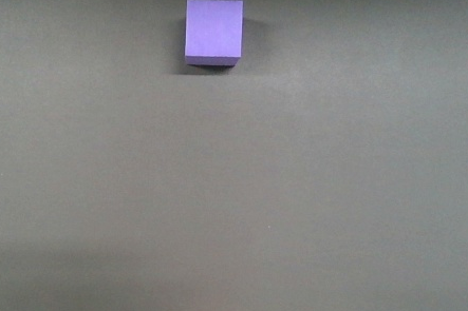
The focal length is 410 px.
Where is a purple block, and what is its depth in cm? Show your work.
Position in the image: (212, 20)
Edge pixels: (212, 64), (215, 0)
Apparent size = √((215 - 212)² + (64 - 0)²) = 64 px
Physical size ≈ 6.8 cm
Distance from the camera = focal length · physical size / apparent size = 410 · 6.8 / 64 = 43.6 cm
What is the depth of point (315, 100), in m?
0.505
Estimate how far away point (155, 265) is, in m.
0.544
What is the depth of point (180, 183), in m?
0.526
